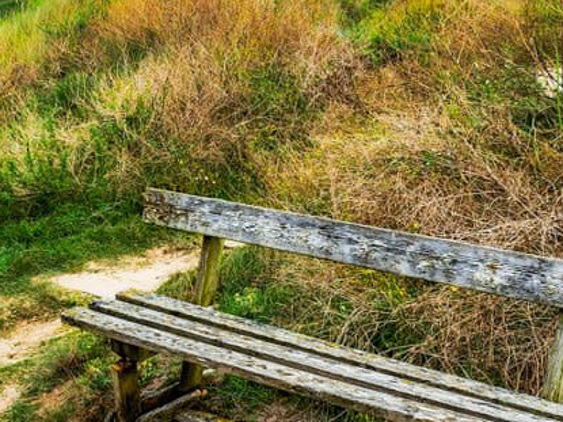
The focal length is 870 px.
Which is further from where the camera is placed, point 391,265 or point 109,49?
point 109,49

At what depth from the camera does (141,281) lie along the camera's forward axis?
6025 mm

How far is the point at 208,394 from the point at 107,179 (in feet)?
11.4

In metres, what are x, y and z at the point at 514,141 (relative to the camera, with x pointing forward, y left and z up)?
(4.57, -1.21, 0.36)

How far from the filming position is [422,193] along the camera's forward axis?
458 cm

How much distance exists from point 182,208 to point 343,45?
16.0ft

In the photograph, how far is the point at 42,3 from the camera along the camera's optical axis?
12.0 m

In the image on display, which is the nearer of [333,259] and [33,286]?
[333,259]

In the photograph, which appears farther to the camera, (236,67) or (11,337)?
(236,67)

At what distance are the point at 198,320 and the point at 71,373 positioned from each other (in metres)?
1.16

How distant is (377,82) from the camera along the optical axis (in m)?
7.10

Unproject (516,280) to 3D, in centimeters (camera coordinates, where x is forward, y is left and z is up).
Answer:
(307, -83, -25)

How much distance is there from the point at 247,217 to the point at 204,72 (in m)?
4.42

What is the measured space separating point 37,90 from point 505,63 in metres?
5.90

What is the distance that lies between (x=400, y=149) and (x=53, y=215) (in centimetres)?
326

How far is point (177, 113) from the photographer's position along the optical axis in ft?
25.2

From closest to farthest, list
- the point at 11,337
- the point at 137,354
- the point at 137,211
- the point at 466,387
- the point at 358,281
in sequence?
the point at 466,387 < the point at 137,354 < the point at 358,281 < the point at 11,337 < the point at 137,211

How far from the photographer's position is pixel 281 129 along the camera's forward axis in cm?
745

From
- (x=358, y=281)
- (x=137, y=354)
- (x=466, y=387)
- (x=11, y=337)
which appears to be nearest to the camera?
(x=466, y=387)

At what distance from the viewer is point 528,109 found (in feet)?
15.6

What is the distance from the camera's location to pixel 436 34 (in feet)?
21.0

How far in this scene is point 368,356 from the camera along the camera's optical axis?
11.2 feet

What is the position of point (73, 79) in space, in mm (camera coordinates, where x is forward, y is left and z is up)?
(9237, 2201, 1388)
